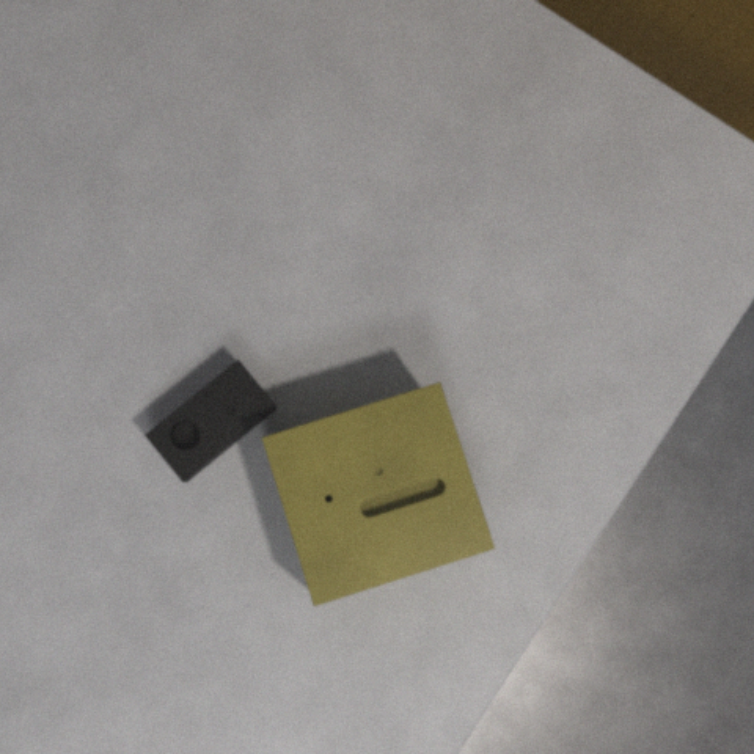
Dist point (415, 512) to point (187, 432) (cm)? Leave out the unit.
16.8

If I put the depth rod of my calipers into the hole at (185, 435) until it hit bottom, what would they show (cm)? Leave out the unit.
1.6

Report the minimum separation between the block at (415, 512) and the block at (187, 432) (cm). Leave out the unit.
1.3

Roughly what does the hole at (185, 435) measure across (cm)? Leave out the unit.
2.0

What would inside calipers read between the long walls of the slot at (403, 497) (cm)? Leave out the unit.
1.1

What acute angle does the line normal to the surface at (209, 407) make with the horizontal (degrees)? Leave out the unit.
90

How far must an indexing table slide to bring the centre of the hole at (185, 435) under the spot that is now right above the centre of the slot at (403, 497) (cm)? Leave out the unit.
14.6

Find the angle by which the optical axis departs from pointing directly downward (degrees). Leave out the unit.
8

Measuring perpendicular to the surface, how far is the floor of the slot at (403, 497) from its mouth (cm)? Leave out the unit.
1.2

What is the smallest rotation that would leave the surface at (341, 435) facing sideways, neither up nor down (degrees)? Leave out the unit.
90

